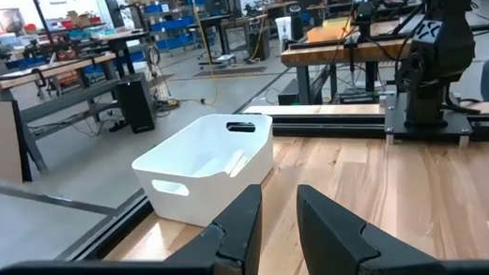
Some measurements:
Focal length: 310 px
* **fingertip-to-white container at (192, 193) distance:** 26.9 cm.
